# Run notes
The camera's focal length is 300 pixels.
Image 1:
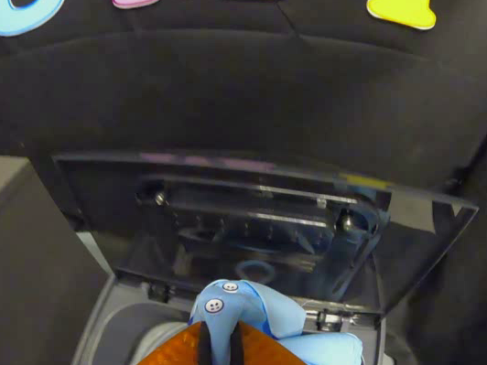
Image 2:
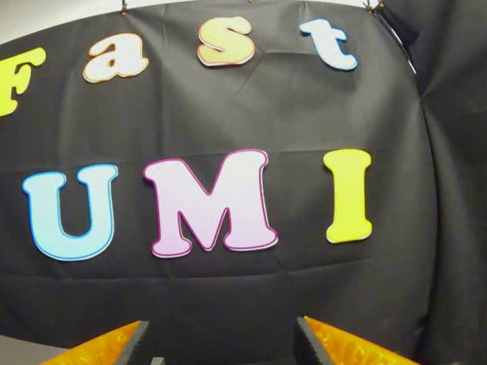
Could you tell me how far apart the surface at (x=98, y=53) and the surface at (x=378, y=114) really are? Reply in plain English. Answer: About 98.7 centimetres apart.
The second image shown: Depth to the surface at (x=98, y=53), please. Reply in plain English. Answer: Roughly 87.9 centimetres.
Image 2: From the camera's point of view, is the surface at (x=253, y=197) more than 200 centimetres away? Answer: No.
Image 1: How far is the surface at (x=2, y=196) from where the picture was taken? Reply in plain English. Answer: That's 21.5 centimetres.
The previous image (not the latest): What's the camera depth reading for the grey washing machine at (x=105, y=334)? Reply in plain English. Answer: Approximately 30.6 centimetres.
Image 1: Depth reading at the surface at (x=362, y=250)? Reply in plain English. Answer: That's 25.4 centimetres.
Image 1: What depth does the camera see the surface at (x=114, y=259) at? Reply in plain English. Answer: The surface at (x=114, y=259) sits about 34.4 centimetres away.
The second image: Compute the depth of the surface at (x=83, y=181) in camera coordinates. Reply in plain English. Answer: About 79.8 centimetres.
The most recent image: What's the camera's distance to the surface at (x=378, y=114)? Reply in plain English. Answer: About 91.5 centimetres from the camera.
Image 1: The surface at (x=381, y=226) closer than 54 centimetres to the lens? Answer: Yes.
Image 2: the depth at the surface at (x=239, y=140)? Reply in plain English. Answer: It's roughly 86.0 centimetres from the lens.
